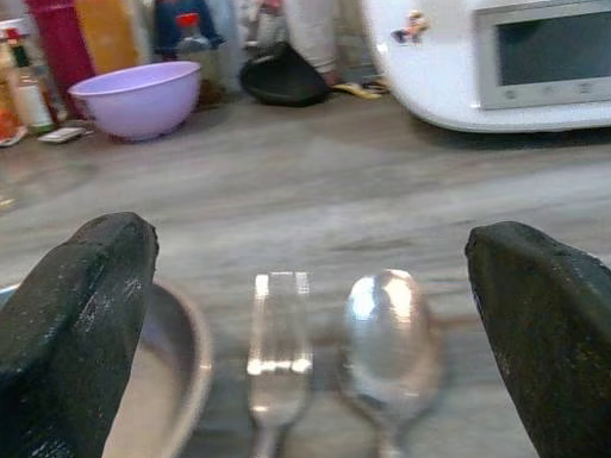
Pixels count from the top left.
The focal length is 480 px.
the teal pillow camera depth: Not found
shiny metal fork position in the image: (275, 363)
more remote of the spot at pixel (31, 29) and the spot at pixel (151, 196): The spot at pixel (31, 29)
